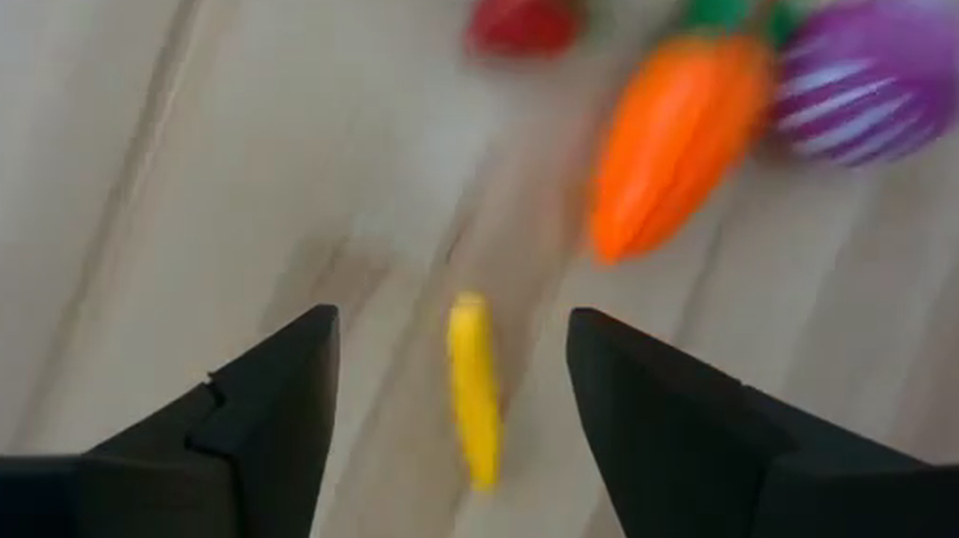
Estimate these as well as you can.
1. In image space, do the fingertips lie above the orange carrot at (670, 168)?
No.
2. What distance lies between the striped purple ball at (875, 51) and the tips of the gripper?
146 mm.
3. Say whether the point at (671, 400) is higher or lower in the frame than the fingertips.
Lower.
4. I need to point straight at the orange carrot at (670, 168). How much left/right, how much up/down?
Right 61 mm, up 15 mm.
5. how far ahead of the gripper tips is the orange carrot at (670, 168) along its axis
61 mm.
